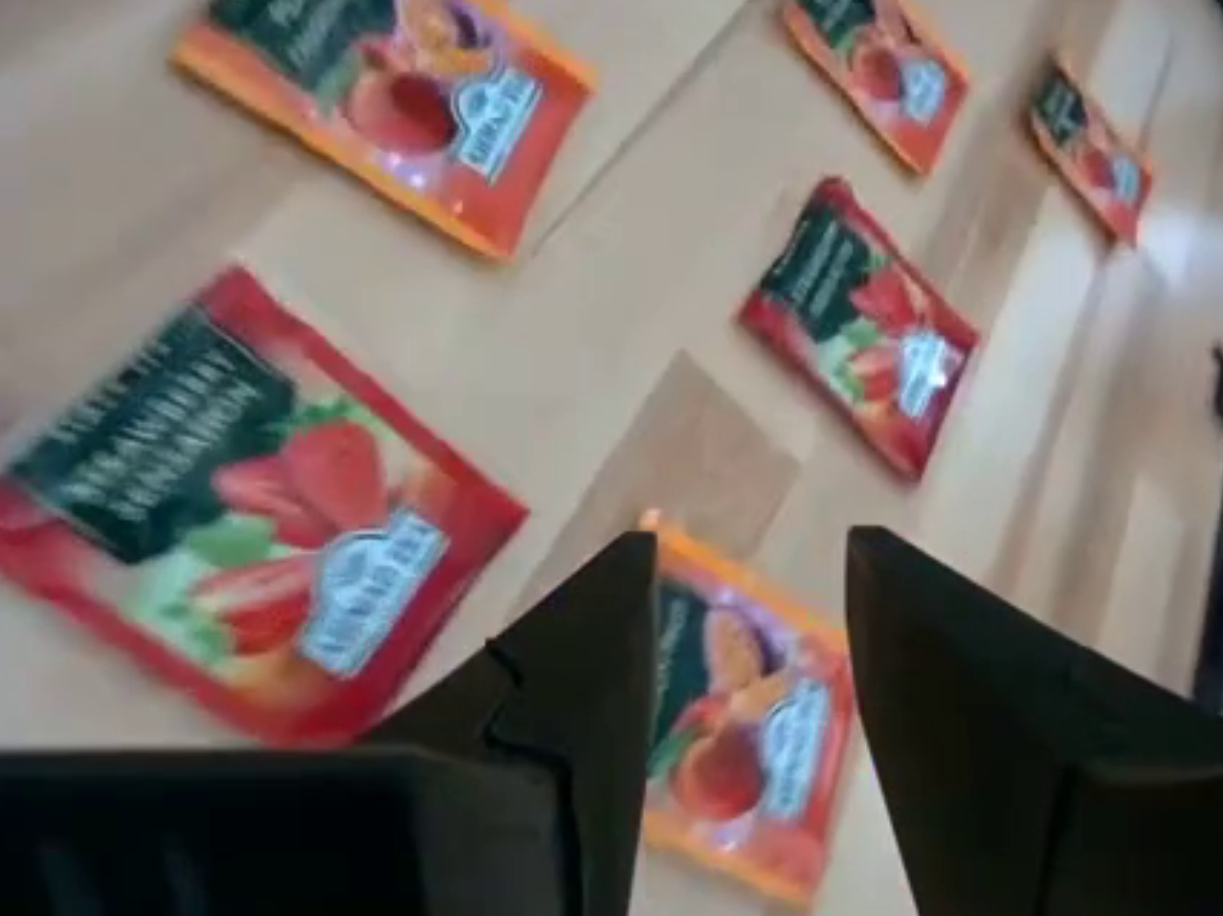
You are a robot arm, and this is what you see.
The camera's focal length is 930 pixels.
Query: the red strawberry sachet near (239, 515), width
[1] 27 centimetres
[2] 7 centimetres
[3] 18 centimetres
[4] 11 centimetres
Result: [2]
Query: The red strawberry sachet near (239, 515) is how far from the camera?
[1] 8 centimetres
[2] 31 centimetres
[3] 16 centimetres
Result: [3]
